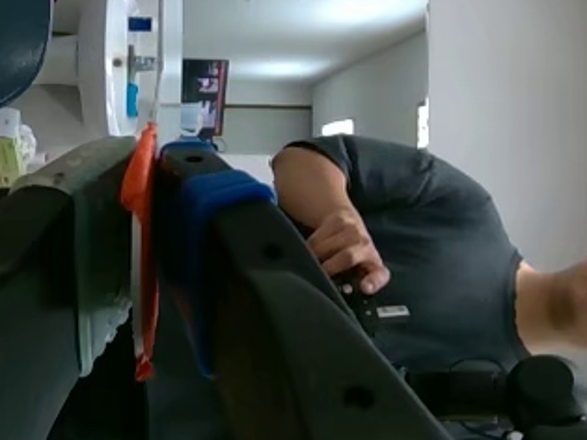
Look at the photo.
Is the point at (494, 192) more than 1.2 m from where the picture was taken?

Yes.

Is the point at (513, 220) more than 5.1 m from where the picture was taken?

No.

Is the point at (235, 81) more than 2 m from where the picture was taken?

Yes.

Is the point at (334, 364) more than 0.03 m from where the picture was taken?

Yes.

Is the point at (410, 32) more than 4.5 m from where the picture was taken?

No.

